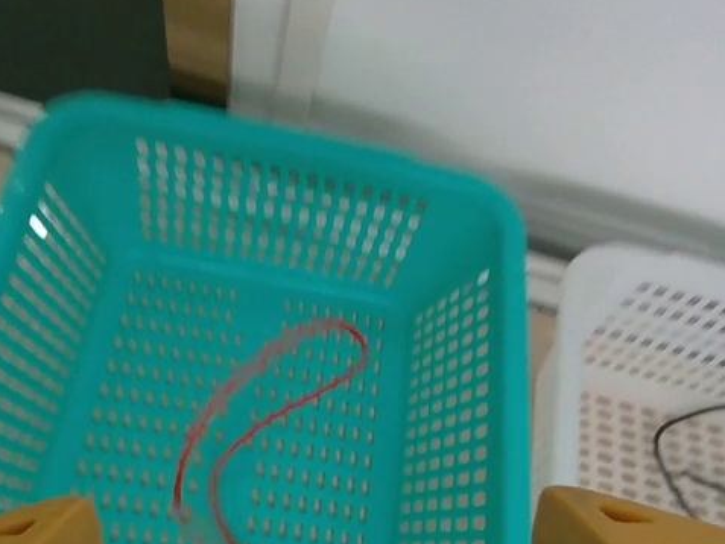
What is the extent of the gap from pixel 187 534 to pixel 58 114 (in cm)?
23.3

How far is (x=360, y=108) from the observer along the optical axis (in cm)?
45.1

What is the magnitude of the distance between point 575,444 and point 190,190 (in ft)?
0.797

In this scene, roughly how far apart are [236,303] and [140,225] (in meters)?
0.077

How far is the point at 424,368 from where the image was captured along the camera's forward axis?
36.1cm

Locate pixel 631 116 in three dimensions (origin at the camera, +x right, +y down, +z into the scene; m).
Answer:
(0.174, -0.101, 0.406)

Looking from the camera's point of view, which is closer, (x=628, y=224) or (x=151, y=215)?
(x=151, y=215)

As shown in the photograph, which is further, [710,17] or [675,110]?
[675,110]

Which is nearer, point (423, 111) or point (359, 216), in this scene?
point (359, 216)

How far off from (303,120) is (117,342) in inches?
8.98

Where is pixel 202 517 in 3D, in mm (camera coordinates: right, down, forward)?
(-88, 135, 313)

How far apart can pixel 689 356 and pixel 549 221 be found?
15.4 centimetres

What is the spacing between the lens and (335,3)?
0.379 meters

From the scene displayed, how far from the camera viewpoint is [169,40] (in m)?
0.417

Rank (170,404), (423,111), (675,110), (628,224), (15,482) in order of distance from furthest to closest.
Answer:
(628,224) → (423,111) → (675,110) → (170,404) → (15,482)

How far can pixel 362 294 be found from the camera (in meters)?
0.393

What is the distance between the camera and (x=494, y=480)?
268 millimetres

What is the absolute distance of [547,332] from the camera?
1.396ft

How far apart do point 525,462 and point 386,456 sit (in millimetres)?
106

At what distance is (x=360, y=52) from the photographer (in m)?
0.407

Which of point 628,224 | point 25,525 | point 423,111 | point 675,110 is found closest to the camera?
point 25,525

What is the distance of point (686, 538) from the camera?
0.075 m

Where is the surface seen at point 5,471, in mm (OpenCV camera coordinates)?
(-174, 97, 268)
